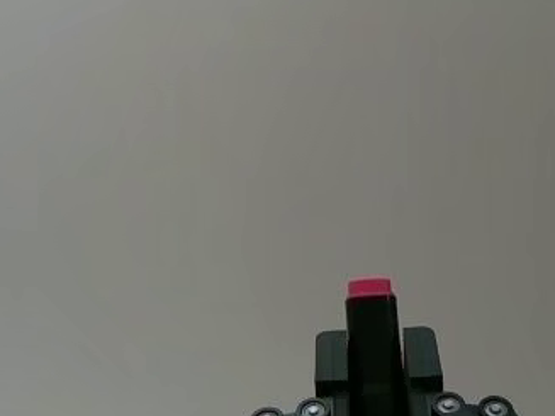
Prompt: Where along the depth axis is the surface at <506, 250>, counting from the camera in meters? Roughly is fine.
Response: 0.38

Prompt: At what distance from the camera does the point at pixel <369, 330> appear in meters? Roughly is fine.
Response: 0.15

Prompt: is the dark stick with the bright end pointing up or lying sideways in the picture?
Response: it's pointing up in the picture.

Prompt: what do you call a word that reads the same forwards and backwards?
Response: a palindrome

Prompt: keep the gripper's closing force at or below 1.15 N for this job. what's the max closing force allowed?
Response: 1.15 N

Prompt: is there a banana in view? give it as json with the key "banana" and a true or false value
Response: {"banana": false}

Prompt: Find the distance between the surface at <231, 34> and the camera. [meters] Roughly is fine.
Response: 0.40

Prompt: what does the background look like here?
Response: a plain grey surface

